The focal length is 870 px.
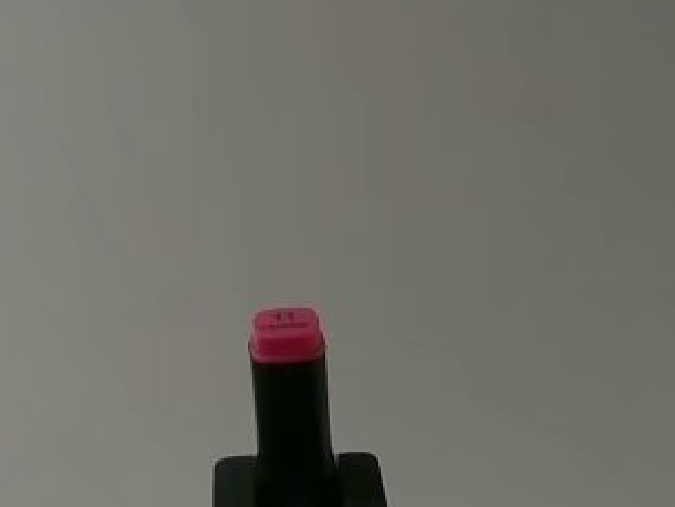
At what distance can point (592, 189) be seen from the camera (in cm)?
29.6

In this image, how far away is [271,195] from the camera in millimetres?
337

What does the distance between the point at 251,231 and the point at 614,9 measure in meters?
0.158

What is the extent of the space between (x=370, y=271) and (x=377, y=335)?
0.030m

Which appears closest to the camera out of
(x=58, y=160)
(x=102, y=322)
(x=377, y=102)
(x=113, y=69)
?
(x=377, y=102)

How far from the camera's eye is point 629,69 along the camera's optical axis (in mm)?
273

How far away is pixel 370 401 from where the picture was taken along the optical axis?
1.223 ft

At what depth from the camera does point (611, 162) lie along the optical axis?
28.9 centimetres

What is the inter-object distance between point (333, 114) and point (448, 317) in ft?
0.298

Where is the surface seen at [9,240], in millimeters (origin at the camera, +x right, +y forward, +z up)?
(-152, 393, 6)

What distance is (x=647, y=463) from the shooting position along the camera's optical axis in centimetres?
34.3

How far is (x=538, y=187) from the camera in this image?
301 millimetres

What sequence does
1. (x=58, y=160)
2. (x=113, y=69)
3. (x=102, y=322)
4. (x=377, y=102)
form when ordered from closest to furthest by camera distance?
(x=377, y=102) → (x=113, y=69) → (x=58, y=160) → (x=102, y=322)

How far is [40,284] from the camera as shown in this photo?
401mm

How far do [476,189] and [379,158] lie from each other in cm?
3.6

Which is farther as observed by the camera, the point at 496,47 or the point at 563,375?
the point at 563,375

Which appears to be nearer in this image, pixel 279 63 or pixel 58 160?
pixel 279 63

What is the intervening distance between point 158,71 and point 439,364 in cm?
15.9

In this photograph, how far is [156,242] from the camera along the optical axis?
1.205 feet

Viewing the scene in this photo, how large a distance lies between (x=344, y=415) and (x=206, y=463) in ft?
0.281

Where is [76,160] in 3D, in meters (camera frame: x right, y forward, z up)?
(-0.110, 0.359, 0.039)

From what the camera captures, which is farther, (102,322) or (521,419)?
(102,322)

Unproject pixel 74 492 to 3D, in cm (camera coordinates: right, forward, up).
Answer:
(-14.4, 47.0, -13.0)
